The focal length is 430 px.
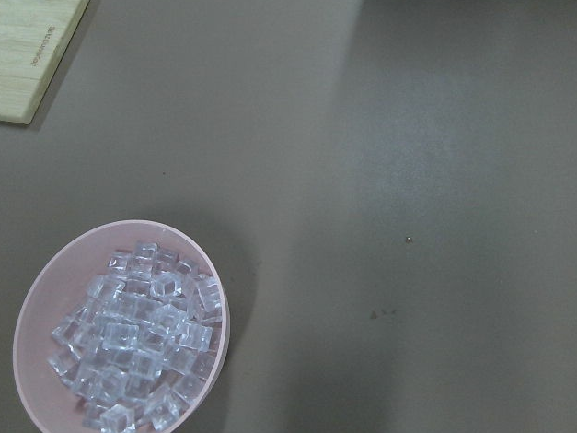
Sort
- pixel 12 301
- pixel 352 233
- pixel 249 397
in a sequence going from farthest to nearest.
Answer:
pixel 12 301 → pixel 352 233 → pixel 249 397

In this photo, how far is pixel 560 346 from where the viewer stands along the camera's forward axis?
394 millimetres

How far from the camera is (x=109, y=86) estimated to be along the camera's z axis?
0.59 m

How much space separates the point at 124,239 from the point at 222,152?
16.4 cm

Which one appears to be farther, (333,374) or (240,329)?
(240,329)

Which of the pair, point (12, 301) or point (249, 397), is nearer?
point (249, 397)

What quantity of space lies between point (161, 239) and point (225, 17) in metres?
0.35

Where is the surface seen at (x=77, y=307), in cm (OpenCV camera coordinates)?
(-21.5, 9.3, 43.5)

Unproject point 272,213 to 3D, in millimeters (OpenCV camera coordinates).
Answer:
(-18, -4, 488)

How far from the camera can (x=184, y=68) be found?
0.58 m

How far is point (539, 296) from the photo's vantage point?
0.41 m

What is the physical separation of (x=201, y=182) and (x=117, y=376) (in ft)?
0.76

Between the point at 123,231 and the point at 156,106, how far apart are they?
0.22 m

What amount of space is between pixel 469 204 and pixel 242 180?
257 mm

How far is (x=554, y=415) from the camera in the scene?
377 millimetres

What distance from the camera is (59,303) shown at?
1.404 feet

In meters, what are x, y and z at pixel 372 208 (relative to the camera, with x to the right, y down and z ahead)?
(0.093, -0.009, 0.470)

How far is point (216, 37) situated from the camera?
59.2cm

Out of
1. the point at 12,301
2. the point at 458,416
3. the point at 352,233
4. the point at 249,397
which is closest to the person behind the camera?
the point at 458,416

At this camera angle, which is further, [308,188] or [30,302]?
[308,188]

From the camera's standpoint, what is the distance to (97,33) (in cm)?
63.3

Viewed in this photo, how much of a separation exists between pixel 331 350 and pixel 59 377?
0.860 ft

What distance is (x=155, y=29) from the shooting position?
0.62 m
